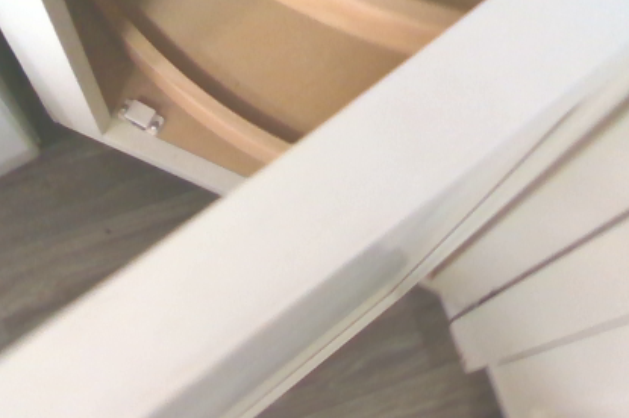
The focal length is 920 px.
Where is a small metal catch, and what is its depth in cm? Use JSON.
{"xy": [138, 115], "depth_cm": 83.2}
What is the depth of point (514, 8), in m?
0.152
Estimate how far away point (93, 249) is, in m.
0.916
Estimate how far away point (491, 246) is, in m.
0.746
